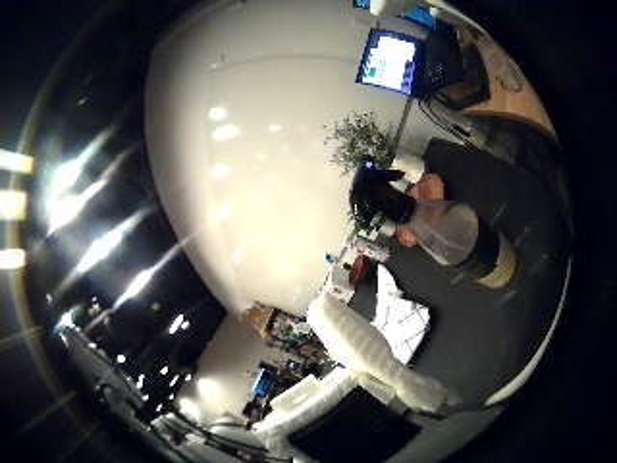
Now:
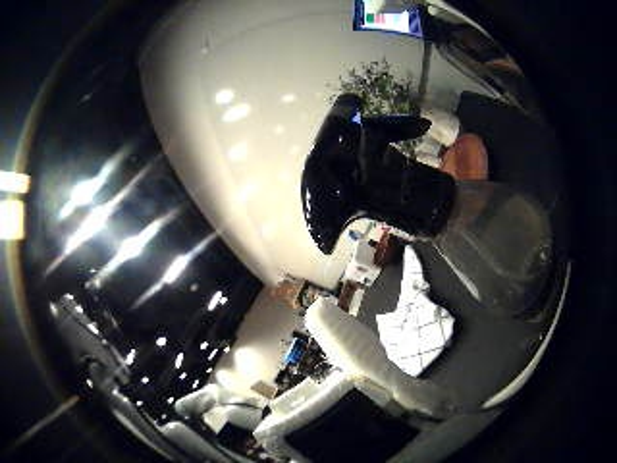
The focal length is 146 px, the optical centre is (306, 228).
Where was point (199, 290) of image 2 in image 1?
[161, 310]
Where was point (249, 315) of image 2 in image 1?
[212, 343]
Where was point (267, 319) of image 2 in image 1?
[231, 348]
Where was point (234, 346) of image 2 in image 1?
[196, 375]
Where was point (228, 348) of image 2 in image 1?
[190, 376]
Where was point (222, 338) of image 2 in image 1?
[184, 365]
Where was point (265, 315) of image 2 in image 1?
[228, 344]
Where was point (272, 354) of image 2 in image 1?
[238, 385]
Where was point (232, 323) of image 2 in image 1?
[194, 350]
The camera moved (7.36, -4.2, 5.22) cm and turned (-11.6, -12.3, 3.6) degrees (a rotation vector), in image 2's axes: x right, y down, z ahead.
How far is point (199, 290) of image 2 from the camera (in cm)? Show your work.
Match in image 1: (161, 310)
Lens distortion: too large to triangulate
Depth: about 317.8 cm
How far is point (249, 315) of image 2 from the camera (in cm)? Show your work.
Match in image 1: (212, 343)
Lens distortion: too large to triangulate
Depth: about 514.6 cm
